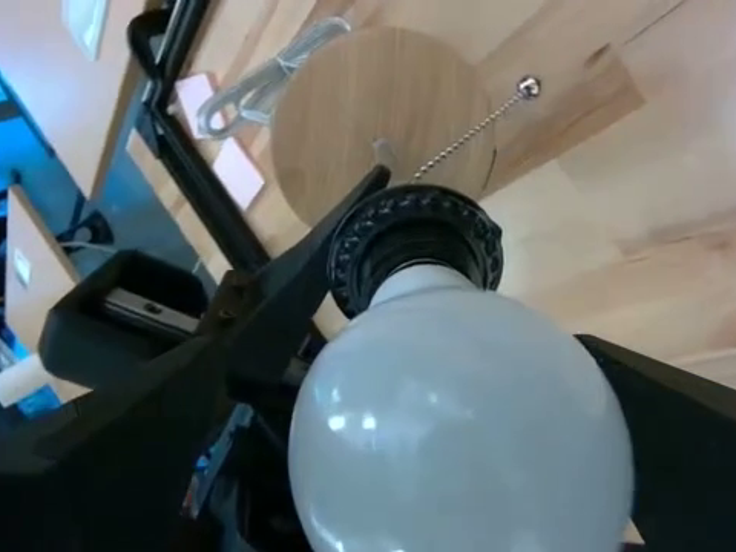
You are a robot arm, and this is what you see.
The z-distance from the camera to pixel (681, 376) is 8.3 centimetres.
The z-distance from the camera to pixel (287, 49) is 48.4 centimetres.
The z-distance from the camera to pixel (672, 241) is 35.7 centimetres.
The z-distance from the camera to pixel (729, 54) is 28.9 centimetres.
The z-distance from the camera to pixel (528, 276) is 44.9 centimetres.
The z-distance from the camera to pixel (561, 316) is 44.6 centimetres.
